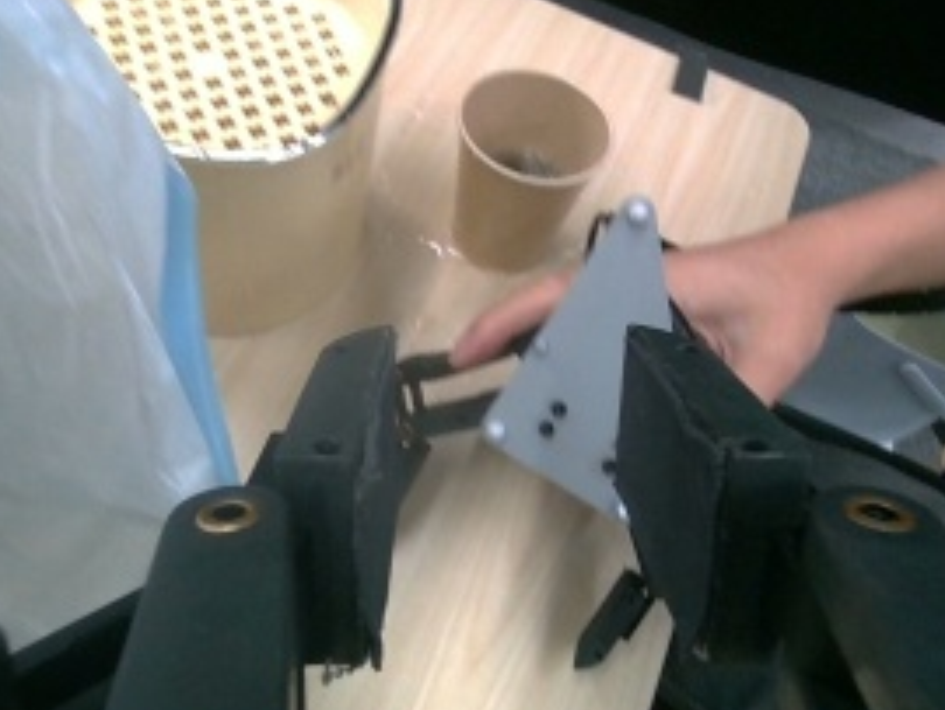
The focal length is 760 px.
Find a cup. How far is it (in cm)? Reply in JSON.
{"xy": [533, 124], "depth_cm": 38.3}
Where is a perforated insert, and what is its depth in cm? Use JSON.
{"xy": [232, 54], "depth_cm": 31.1}
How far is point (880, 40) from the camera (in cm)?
125.5
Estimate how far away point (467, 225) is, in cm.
38.1
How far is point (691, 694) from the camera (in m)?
0.427
